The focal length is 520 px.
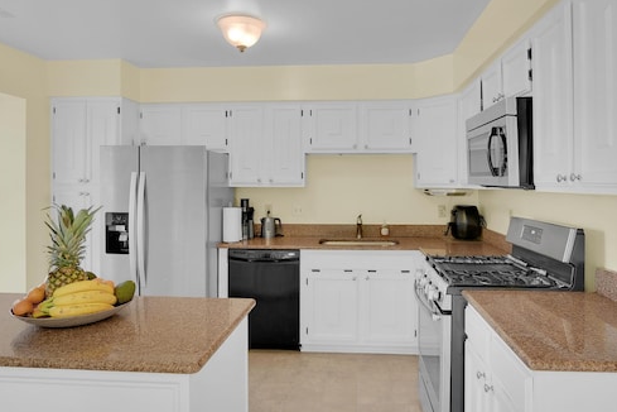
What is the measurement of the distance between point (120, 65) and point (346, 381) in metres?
3.21

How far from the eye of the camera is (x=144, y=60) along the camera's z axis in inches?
176

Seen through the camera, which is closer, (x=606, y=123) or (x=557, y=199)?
(x=606, y=123)

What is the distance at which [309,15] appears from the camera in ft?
11.2

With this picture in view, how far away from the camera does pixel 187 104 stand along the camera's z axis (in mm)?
4756

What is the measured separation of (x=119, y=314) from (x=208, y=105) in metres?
3.05

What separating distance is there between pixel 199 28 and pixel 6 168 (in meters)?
2.00

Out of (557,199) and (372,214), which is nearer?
(557,199)

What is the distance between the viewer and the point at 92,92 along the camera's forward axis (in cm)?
440

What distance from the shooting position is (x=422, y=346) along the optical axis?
3307mm

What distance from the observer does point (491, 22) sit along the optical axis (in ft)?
10.6

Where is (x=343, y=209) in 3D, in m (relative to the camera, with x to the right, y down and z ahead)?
(0.34, 0.03, 5.10)

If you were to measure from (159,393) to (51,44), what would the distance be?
3424 millimetres

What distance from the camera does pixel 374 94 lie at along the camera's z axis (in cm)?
472

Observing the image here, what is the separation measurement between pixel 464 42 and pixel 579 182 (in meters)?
2.24

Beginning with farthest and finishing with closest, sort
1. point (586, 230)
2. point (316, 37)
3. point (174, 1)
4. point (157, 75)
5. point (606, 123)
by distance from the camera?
point (157, 75)
point (316, 37)
point (174, 1)
point (586, 230)
point (606, 123)

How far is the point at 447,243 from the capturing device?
4487mm

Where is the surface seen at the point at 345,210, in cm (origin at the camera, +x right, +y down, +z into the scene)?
(35, 4, 510)

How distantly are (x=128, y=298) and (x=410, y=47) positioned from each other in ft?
10.3

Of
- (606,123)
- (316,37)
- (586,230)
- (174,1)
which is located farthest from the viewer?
(316,37)

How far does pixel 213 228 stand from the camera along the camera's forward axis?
432 centimetres

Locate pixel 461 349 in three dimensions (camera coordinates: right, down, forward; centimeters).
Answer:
(73, 69, 256)
